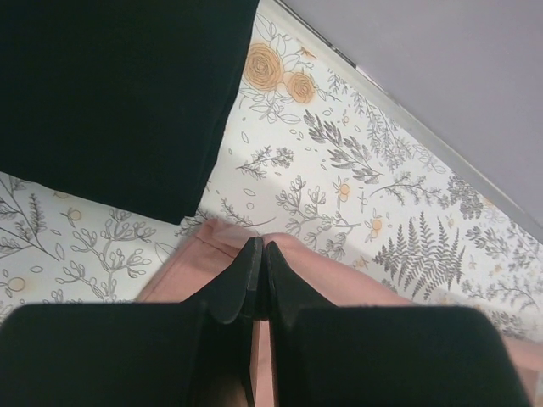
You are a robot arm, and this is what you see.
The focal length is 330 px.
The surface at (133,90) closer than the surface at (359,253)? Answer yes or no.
Yes.

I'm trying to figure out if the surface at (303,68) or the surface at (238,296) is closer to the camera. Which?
The surface at (238,296).

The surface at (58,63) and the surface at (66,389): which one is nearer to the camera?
The surface at (66,389).

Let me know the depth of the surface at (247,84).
27.2 cm.

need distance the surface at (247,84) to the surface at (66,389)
27.0 cm.

